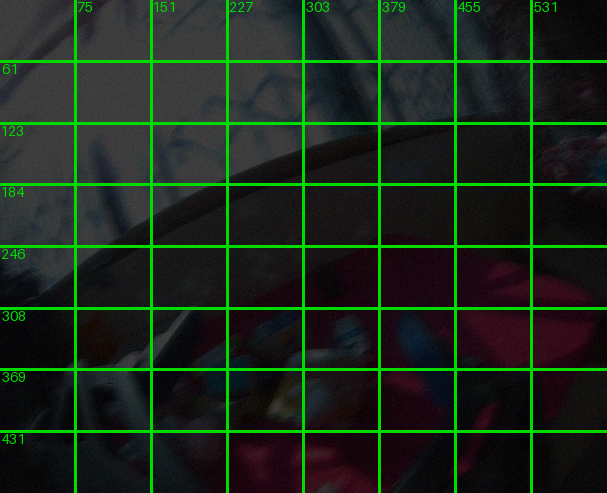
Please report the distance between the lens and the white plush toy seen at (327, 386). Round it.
Roughly 8 inches.
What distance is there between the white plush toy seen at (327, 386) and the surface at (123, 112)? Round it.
Roughly 37 inches.
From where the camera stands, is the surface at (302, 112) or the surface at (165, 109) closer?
The surface at (165, 109).
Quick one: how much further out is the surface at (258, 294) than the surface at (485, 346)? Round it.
Roughly 16 inches.
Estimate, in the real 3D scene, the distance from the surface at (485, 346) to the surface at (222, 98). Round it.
Roughly 37 inches.
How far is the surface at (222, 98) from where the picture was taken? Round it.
Roughly 26 inches.
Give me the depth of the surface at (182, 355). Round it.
Roughly 3 inches.
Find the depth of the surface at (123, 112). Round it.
Roughly 21 inches.
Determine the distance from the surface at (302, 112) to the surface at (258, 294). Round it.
Roughly 26 inches.
